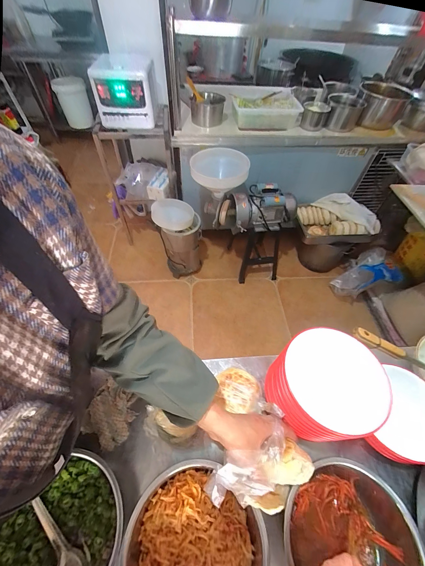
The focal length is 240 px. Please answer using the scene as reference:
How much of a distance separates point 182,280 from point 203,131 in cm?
92.4

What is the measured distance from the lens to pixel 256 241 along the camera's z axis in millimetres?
2003

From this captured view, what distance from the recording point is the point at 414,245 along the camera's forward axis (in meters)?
1.51

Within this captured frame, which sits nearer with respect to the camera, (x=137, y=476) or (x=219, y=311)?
(x=137, y=476)

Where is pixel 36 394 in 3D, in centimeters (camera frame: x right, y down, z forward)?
(-17.1, 10.9, 23.0)

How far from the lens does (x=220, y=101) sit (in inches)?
50.59

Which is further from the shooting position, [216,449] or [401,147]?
[401,147]

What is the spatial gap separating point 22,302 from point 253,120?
152.7 cm

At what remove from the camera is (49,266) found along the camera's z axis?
8.48 inches

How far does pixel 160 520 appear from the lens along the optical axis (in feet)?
1.23

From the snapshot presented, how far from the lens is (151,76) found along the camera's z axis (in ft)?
4.10

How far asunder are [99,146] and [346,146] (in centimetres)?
139.4

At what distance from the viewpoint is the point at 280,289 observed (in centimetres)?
178.3

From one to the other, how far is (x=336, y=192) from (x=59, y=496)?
2.04m

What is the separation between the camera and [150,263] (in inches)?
72.69

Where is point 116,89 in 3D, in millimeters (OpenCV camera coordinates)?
(-446, -900, 1097)

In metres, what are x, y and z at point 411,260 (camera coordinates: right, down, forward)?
(1.340, -0.152, 1.586)

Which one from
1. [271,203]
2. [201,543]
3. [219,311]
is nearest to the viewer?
[201,543]

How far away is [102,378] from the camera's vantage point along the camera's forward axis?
53.6cm

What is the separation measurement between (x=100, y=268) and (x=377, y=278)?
1586 millimetres

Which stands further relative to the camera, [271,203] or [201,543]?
[271,203]

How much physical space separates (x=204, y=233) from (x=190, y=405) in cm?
169.5

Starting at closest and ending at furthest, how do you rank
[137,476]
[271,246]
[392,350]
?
[137,476] < [392,350] < [271,246]
